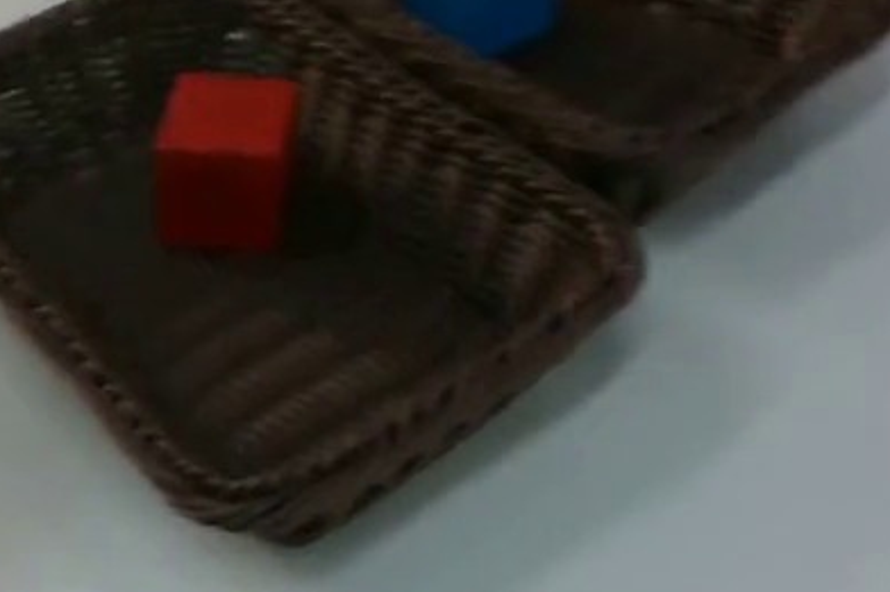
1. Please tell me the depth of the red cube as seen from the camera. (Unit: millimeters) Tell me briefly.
Around 536 millimetres.
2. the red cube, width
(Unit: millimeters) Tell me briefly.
About 54 millimetres, judging by the image.
